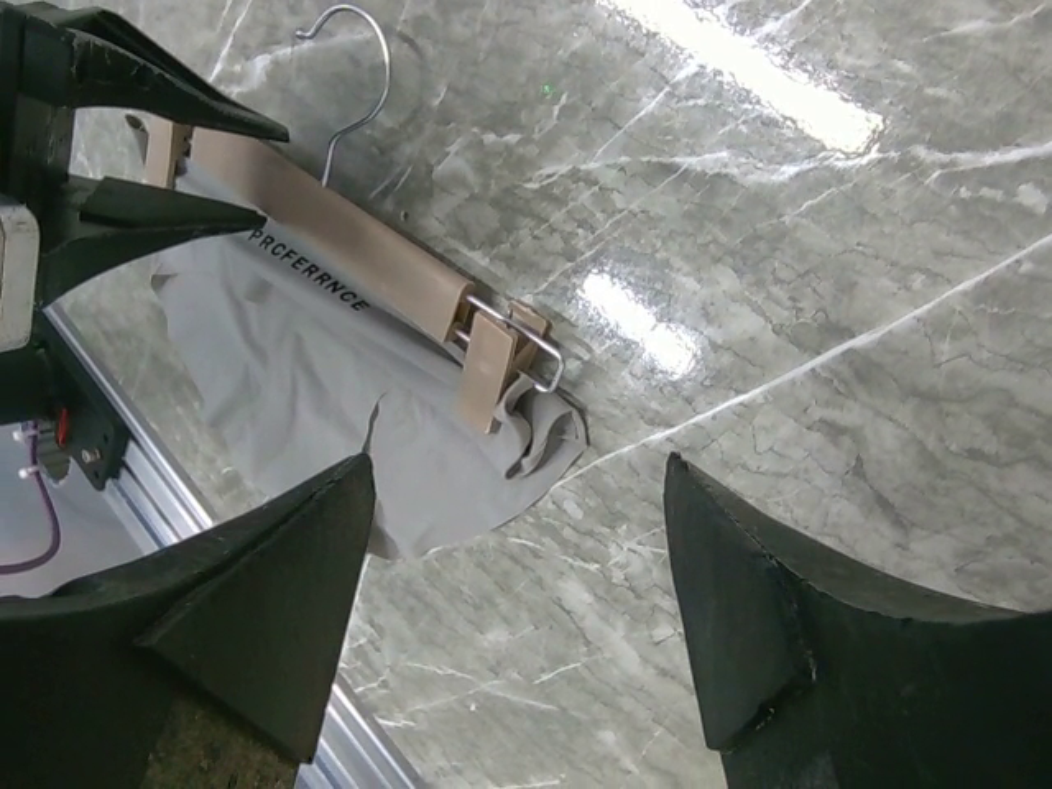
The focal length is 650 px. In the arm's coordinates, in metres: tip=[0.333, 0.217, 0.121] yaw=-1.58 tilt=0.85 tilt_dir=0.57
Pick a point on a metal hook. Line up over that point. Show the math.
Metal hook: pixel (355, 124)
Going straight down, the gripper lands at: (684, 393)
Offset right in the image ~ -0.161 m
Offset up in the image ~ 0.112 m
Image right, in the arm's axes = (cos(yaw), sin(yaw)) = (cos(-1.58), sin(-1.58)) = (-0.009, -1.000)
Image up, in the arm's axes = (-sin(yaw), cos(yaw)) = (1.000, -0.009)
Move = offset right * image right + offset up * image up = -0.161 * (-0.009, -1.000) + 0.112 * (1.000, -0.009) = (0.113, 0.160) m
Target = tip + move = (0.333, 0.217) + (0.113, 0.160) = (0.446, 0.377) m
Distance to move = sqrt(0.113**2 + 0.160**2) = 0.196 m
Lined up to begin with (within 0.02 m)? 0.196 >= 0.02, so no
